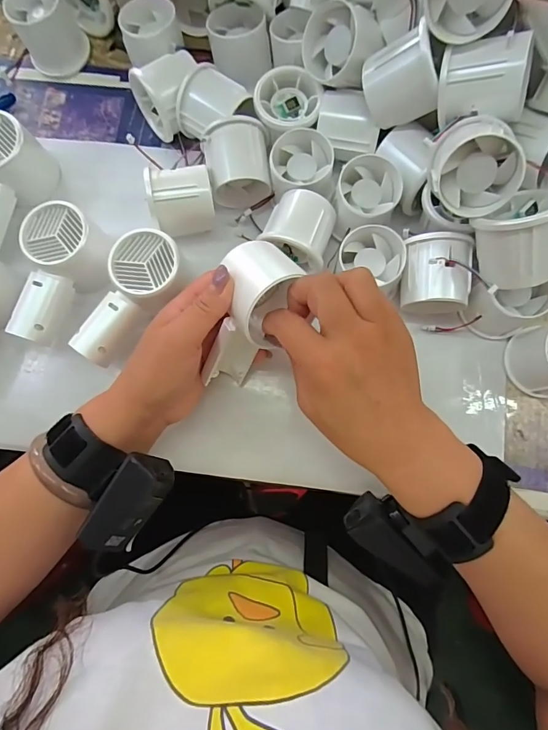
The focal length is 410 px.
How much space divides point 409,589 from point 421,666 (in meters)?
0.07

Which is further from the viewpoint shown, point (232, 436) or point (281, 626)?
point (232, 436)

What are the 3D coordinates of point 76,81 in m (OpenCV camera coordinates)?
(-0.194, -0.278, 0.407)

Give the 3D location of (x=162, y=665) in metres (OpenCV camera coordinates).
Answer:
(-0.056, 0.153, 0.206)

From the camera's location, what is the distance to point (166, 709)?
0.621ft

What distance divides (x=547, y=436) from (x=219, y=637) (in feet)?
0.94

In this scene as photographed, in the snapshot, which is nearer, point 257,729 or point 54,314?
point 257,729

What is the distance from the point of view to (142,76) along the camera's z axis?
34.0 cm

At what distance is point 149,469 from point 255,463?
0.371 feet

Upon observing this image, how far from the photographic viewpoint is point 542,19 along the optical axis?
0.26 meters

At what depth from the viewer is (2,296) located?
361 mm

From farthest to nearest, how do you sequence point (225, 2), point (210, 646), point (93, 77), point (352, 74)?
point (93, 77) > point (225, 2) > point (352, 74) > point (210, 646)

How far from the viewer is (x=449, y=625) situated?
0.45m

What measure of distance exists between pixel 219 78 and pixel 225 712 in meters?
0.44

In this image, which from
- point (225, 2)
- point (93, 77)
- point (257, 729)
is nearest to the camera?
point (257, 729)

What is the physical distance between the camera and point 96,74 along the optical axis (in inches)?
16.39

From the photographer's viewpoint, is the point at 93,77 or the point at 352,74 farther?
the point at 93,77

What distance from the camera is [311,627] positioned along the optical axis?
0.29 m

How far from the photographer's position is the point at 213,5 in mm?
357

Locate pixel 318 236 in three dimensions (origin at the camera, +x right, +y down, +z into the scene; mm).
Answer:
(34, -100, 320)

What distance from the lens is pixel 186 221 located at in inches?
13.28

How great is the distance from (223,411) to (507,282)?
23.8 cm

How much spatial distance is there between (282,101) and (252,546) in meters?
0.40
